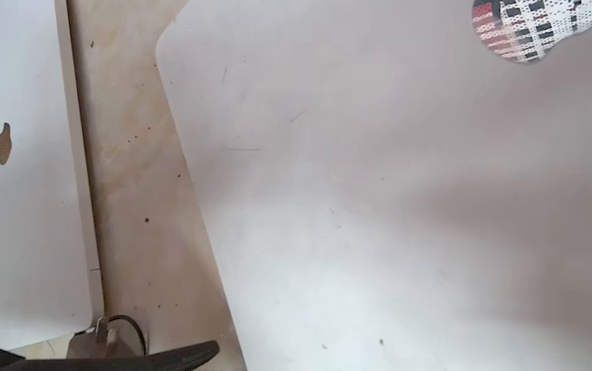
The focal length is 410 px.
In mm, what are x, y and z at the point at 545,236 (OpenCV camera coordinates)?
(71, 14, 117)

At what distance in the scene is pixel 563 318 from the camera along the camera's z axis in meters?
0.113

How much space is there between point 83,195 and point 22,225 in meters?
0.087

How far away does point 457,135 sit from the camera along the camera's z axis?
0.134m

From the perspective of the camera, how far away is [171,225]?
235mm

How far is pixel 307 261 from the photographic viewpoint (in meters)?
0.164

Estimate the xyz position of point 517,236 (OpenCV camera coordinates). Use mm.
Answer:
(66, 14, 121)

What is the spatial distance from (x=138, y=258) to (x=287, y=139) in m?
0.135

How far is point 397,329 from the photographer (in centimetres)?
14.0

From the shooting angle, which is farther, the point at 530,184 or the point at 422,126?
the point at 422,126

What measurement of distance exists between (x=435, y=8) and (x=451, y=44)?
0.013 meters

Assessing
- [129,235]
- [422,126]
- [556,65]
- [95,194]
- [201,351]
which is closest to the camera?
[556,65]

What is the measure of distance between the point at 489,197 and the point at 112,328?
0.233 m

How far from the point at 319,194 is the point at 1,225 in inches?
12.52

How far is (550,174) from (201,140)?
151mm

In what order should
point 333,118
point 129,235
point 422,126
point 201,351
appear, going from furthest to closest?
point 129,235 > point 201,351 > point 333,118 > point 422,126

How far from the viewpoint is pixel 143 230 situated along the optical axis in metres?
0.250

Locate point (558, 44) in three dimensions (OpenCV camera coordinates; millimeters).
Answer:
(75, -37, 119)

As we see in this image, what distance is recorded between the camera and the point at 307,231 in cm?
16.5

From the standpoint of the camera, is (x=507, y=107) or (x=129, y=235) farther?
(x=129, y=235)

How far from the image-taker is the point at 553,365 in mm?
113

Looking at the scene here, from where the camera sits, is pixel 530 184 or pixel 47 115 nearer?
pixel 530 184

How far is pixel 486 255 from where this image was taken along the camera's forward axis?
0.412 ft
